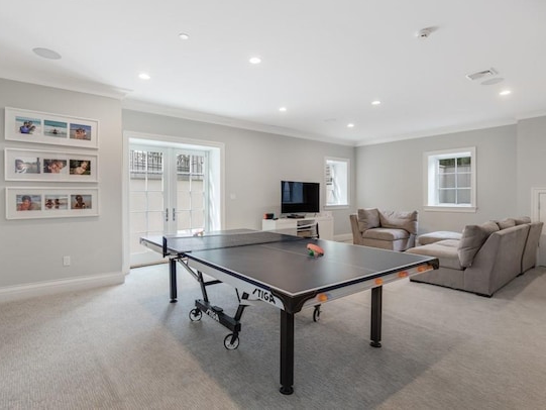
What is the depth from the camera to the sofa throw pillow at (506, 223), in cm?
417.6
